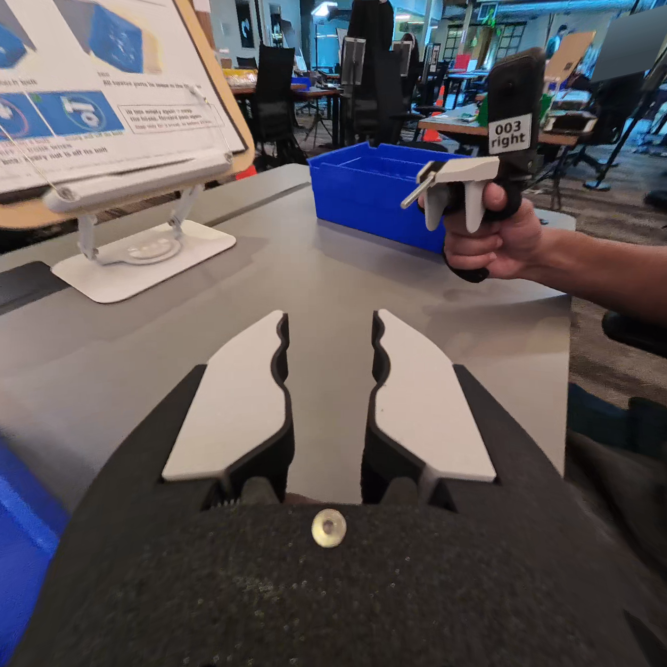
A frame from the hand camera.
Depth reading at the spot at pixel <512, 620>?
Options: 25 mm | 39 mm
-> 39 mm
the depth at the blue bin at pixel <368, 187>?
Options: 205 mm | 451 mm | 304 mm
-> 451 mm
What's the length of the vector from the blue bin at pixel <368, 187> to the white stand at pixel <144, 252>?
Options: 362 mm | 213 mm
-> 362 mm
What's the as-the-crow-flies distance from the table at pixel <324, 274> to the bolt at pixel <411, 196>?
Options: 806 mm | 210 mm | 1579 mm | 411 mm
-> 210 mm
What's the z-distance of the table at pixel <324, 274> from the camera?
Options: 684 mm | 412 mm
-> 412 mm
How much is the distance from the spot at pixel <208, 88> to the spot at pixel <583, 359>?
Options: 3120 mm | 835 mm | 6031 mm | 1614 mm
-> 1614 mm
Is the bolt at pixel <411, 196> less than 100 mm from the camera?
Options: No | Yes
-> No
